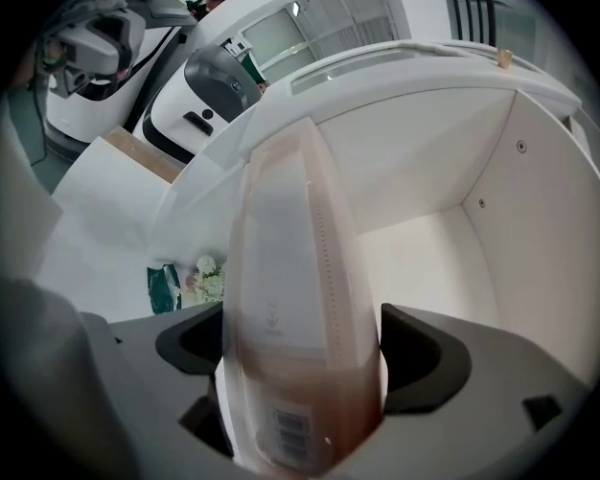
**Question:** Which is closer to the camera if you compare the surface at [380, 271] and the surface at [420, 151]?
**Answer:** The surface at [420, 151]

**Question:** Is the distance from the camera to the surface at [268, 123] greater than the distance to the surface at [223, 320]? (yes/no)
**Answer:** Yes

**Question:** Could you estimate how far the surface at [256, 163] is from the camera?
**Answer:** 10.8 cm

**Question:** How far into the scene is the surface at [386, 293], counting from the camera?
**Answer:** 21.6 cm

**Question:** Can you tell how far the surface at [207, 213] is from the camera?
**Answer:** 19.9 cm

